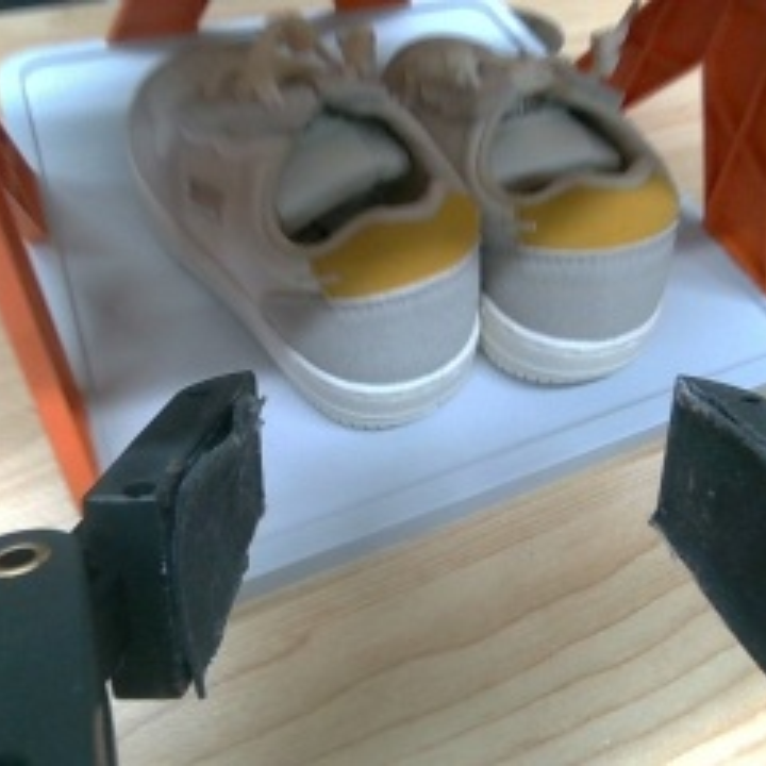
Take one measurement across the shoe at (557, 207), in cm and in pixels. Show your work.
Physical size ~ 10.2 cm
Opposite edges: (501, 55), (616, 367)
Apparent size = sqrt((616 - 501)**2 + (367 - 55)**2) = 333 px
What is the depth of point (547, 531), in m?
0.20
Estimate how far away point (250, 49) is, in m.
0.21
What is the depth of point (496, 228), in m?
0.19
